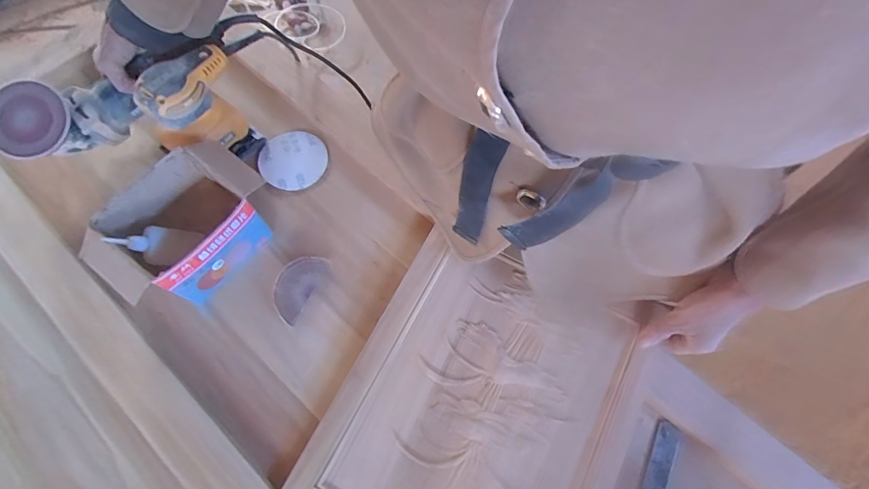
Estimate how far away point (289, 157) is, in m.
0.592
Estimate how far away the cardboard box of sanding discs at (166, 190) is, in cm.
50.0
